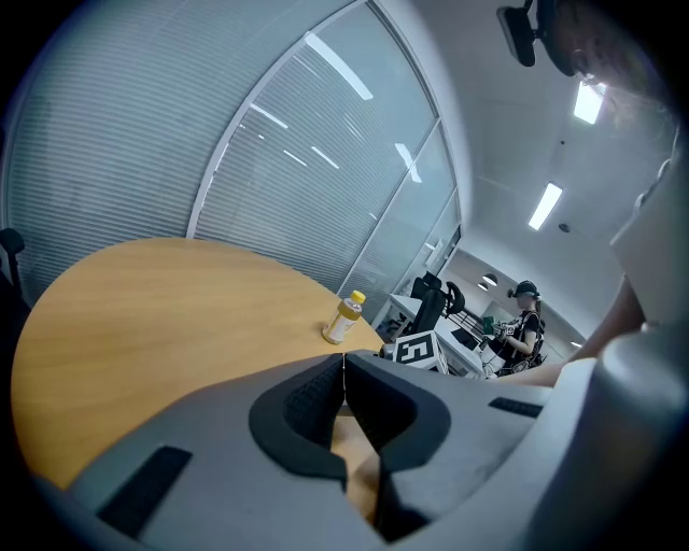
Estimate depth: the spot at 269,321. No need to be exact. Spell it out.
four hundred four millimetres
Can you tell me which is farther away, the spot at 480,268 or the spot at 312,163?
the spot at 480,268
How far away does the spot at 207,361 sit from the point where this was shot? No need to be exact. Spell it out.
two hundred seventeen millimetres
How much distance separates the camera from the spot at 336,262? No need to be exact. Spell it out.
one thousand one hundred ninety-four millimetres
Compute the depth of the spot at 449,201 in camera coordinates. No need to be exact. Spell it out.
one thousand eight hundred ninety-four millimetres
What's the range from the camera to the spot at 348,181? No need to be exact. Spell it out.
eight hundred seventy-nine millimetres
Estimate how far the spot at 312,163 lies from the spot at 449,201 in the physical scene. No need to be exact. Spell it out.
two thousand fifty-six millimetres
